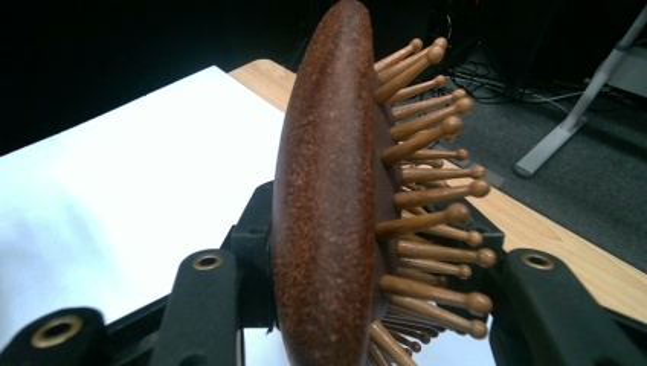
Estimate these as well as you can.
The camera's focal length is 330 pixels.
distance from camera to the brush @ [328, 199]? Roughly 2.3 in.
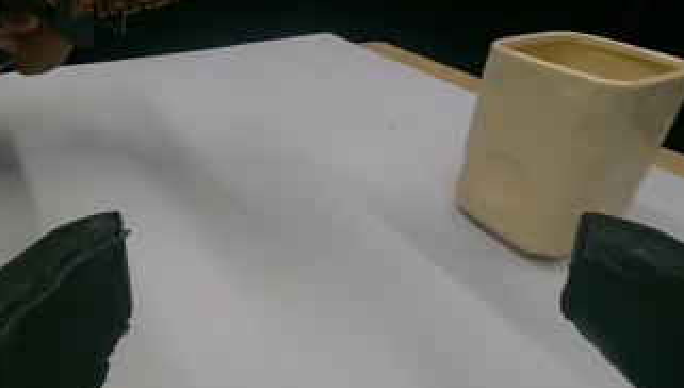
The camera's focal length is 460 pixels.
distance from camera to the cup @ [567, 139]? Roughly 9.3 in.
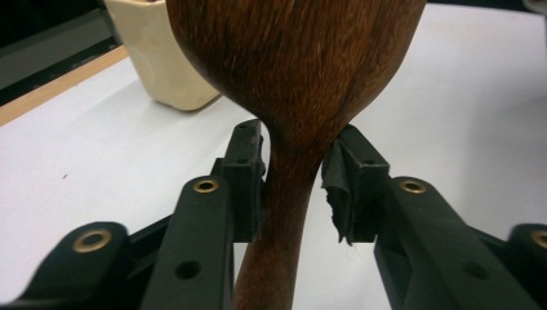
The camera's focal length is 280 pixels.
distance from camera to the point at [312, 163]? Roughly 3.7 in.
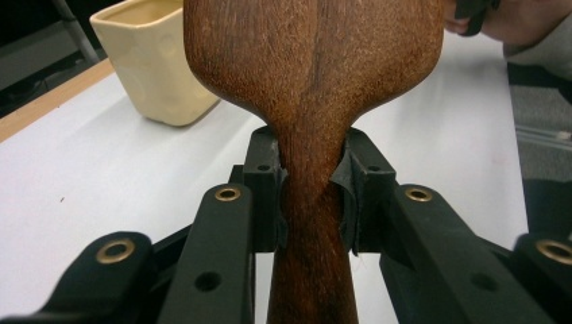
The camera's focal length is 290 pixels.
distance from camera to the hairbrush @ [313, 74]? Roughly 3.7 in.
